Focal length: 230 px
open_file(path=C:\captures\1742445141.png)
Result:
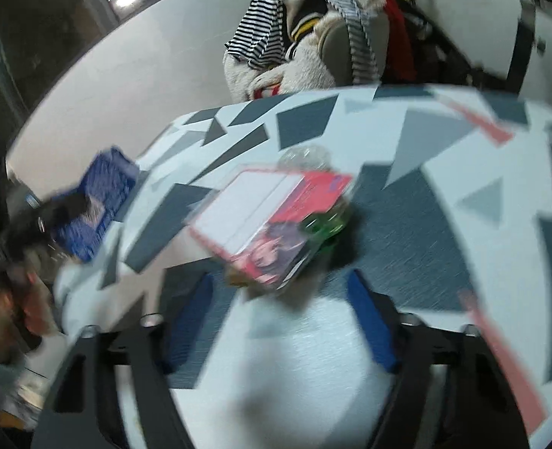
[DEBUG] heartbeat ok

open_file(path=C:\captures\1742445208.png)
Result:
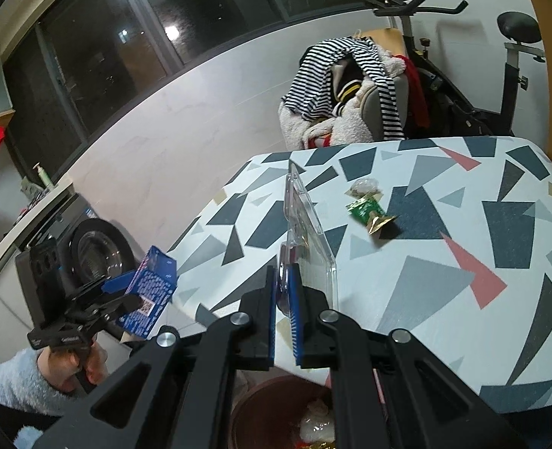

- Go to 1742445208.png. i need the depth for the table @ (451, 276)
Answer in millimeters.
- 233 millimeters
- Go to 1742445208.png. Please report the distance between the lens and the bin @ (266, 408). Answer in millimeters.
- 406 millimeters
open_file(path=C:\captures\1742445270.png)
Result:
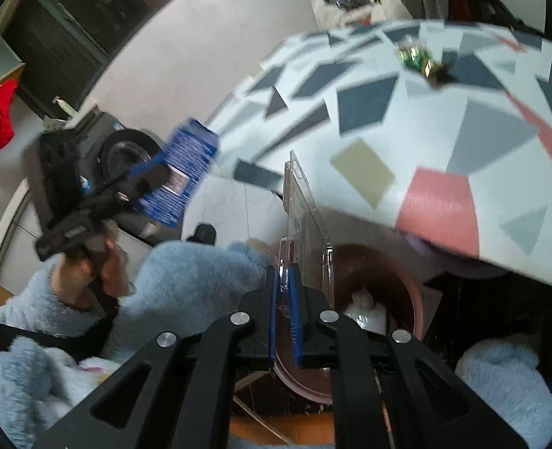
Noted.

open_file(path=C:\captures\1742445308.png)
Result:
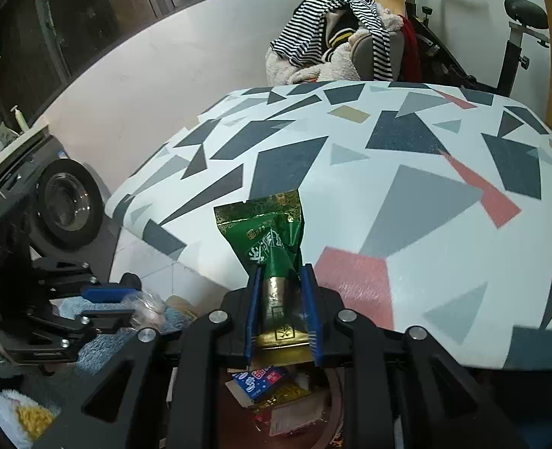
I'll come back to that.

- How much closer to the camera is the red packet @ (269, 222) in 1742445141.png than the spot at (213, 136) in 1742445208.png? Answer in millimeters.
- 992 millimeters
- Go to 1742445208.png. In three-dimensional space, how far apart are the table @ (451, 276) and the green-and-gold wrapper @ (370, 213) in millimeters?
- 165 millimeters
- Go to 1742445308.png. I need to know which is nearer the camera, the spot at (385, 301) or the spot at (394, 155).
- the spot at (385, 301)
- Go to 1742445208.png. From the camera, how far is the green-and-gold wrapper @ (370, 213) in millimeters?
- 352 millimeters
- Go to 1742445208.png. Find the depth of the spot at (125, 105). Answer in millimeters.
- 1048 millimeters
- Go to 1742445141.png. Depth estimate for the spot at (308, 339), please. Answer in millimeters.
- 137 millimeters
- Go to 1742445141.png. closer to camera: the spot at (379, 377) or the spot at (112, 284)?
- the spot at (379, 377)
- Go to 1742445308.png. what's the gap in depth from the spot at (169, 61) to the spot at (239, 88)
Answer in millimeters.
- 208 millimeters
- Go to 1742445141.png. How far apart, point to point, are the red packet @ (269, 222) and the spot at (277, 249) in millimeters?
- 30 millimeters
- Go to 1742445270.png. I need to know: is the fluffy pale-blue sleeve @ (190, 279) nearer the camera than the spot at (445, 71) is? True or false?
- false
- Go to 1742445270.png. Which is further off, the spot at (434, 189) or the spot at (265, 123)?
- the spot at (265, 123)
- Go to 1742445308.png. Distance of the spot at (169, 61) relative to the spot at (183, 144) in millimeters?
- 781 millimeters
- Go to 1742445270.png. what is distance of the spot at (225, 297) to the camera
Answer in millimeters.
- 425 millimeters
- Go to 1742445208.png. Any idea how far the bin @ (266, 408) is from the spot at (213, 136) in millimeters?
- 1209 millimeters
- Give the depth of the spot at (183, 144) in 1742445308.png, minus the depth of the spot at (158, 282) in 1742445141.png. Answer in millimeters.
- 289 millimeters
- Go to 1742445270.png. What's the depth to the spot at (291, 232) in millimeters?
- 140 millimeters
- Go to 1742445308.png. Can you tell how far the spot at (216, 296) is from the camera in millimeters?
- 795 millimeters
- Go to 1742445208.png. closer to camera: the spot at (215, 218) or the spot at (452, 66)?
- the spot at (215, 218)
